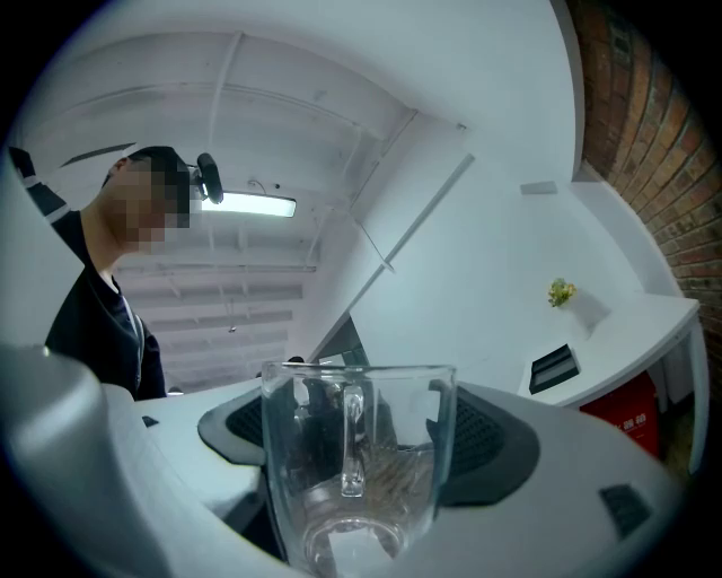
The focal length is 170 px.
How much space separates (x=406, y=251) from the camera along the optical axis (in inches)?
62.57

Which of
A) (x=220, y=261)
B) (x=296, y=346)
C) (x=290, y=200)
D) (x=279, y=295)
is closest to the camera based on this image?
(x=290, y=200)

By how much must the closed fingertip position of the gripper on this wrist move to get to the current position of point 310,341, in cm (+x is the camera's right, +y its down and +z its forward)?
(-119.5, 113.3, 377.5)

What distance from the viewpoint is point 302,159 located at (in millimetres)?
1584

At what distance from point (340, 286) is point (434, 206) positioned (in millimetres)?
1705

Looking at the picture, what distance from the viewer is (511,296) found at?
2.893 ft

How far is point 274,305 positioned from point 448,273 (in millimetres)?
4275

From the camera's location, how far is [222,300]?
312.8 cm

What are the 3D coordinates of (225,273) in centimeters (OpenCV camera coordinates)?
(-240.2, -31.7, 253.2)

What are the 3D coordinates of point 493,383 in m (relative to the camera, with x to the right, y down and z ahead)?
(0.941, 0.652, 0.947)

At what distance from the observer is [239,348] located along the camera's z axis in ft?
16.626

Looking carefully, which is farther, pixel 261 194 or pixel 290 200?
pixel 290 200

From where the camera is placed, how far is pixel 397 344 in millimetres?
1730

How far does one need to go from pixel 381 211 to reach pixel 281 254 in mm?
1899

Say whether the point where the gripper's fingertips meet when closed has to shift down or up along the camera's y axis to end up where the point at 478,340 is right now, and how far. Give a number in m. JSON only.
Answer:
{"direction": "down", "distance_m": 0.297}

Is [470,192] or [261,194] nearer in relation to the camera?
[470,192]

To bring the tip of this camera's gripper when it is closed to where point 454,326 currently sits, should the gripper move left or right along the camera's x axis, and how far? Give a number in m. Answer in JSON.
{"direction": "right", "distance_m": 0.732}

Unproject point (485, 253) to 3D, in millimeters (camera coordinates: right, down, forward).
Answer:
(857, -264, 1009)

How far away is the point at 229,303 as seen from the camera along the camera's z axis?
3.195 metres

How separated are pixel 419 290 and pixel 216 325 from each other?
16.675 feet

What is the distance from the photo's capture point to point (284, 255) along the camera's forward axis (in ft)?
9.103

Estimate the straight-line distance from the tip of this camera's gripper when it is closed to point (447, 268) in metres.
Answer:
1.367

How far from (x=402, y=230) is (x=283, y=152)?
1.526m

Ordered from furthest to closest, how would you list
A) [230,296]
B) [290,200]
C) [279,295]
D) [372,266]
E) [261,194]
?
[279,295]
[230,296]
[372,266]
[290,200]
[261,194]

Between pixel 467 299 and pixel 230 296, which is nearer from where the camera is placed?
pixel 467 299

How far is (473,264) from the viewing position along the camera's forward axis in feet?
3.570

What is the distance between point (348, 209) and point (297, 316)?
360.2 cm
